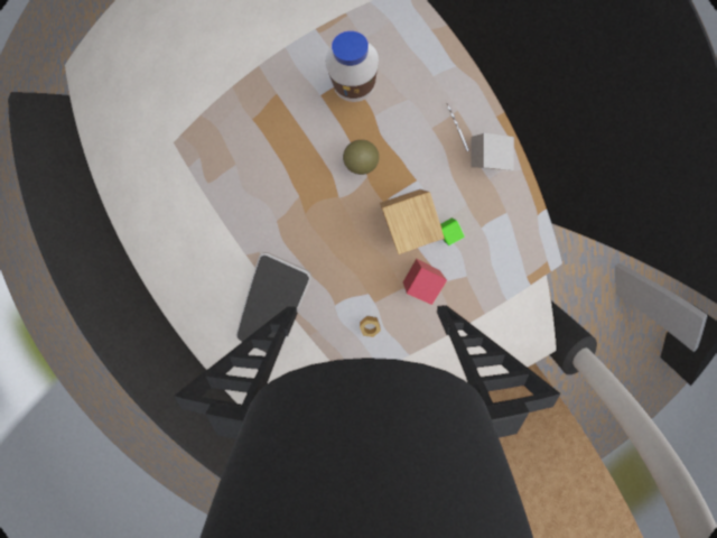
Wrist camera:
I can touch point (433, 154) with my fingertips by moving 7.9 cm to the right, 8.3 cm up and 21.4 cm forward.
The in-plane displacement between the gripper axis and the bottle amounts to 1.2 cm to the left and 15.6 cm up.
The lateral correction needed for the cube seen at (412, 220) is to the right.
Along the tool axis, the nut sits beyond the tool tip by 20.1 cm.
